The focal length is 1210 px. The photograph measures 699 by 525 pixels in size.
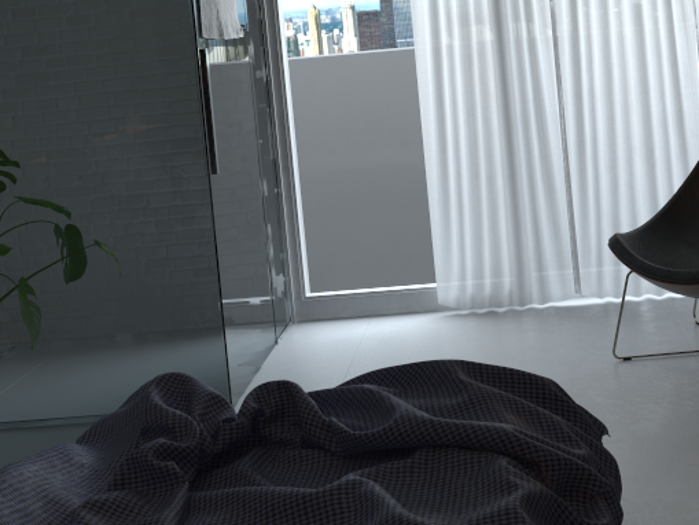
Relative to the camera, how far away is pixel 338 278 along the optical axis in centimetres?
558

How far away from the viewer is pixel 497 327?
16.8ft

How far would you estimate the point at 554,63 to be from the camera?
5.13m

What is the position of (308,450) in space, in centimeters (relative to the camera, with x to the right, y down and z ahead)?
(-7, 33, 229)

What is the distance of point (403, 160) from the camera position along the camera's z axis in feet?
17.8

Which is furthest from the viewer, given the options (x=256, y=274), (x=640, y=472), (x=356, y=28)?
(x=356, y=28)

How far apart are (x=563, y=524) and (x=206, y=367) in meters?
2.56

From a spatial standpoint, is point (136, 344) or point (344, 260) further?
point (344, 260)

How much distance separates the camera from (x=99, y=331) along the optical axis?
4.43 m

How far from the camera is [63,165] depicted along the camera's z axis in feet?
14.2

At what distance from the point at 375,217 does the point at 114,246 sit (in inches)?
58.4

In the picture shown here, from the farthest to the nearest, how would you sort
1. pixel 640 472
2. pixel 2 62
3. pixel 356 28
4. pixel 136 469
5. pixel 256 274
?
pixel 356 28 > pixel 256 274 > pixel 2 62 > pixel 640 472 > pixel 136 469

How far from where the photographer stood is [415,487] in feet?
6.77

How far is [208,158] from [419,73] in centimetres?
132

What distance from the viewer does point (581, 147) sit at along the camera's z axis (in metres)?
5.15

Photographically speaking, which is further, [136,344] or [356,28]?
[356,28]

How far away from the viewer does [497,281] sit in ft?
17.5

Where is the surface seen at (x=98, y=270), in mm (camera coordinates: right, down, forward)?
(-873, 17, 4383)

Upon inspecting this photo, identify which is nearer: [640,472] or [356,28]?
[640,472]

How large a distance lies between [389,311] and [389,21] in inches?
50.9

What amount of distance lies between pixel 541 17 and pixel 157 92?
70.0 inches

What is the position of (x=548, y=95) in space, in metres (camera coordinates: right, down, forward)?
(0.86, -0.71, 5.18)

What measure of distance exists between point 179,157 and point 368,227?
1.44 metres
